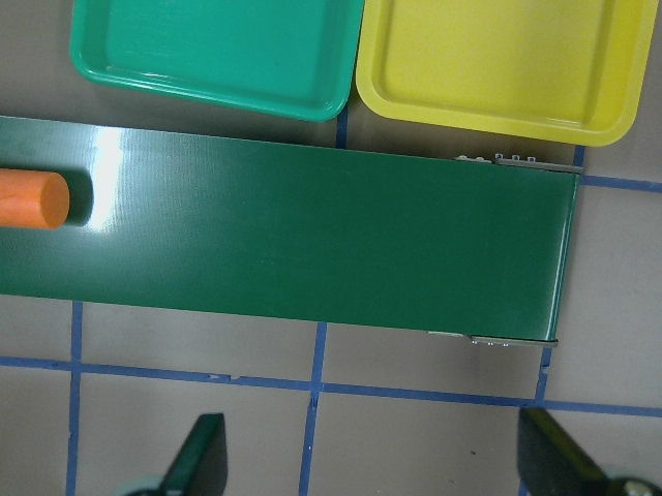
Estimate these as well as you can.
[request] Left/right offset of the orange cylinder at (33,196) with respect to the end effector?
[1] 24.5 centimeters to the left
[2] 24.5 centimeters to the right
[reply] 1
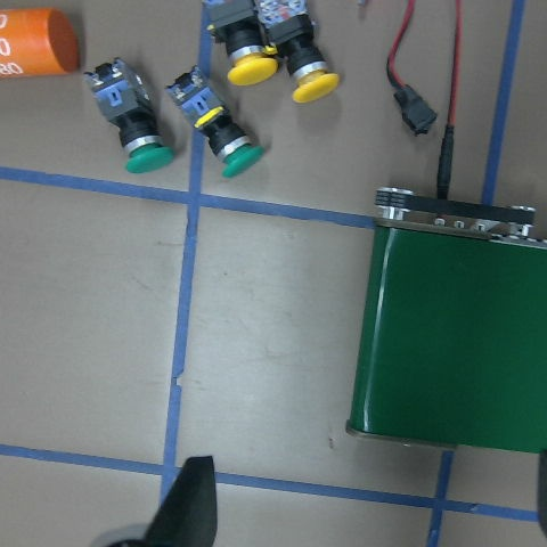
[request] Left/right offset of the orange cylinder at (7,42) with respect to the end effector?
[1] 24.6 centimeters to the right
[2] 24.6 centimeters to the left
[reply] 2
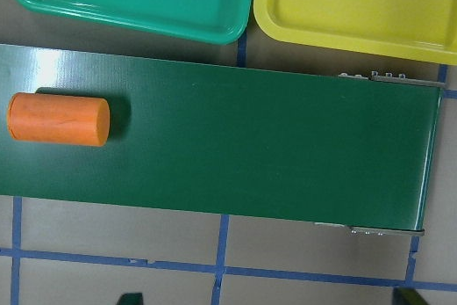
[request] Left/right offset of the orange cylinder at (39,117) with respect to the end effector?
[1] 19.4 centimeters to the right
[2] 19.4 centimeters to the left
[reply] 2
